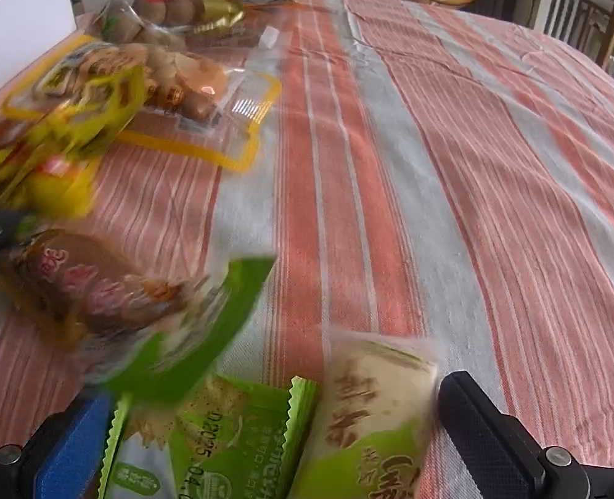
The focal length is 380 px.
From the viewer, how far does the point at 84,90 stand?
149mm

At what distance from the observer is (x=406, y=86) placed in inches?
9.65

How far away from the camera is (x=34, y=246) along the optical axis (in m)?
0.10

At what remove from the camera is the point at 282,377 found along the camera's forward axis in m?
0.11

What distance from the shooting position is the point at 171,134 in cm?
17.4

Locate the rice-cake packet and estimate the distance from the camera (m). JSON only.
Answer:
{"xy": [345, 498], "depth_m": 0.075}

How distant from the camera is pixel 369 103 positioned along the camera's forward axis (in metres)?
0.23

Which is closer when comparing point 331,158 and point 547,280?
point 547,280

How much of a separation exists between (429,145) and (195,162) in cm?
12.5

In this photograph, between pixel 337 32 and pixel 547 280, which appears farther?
pixel 337 32

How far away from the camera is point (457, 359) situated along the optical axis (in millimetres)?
119

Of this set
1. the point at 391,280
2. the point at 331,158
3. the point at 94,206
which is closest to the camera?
the point at 391,280

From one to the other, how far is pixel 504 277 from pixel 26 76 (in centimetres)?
44.4

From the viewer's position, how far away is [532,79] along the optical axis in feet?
0.98

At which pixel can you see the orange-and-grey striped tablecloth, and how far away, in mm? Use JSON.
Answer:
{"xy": [497, 177], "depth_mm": 184}

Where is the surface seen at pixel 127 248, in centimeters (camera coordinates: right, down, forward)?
(-7.3, -0.1, 14.4)

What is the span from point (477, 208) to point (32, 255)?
18.4cm

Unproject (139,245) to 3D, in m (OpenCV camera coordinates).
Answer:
(-0.068, -0.002, 0.145)

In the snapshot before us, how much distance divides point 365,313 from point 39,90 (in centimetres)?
19.6
